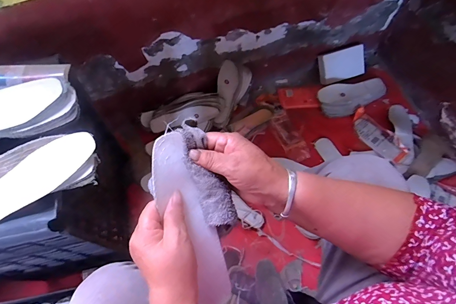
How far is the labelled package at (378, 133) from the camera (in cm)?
95.1
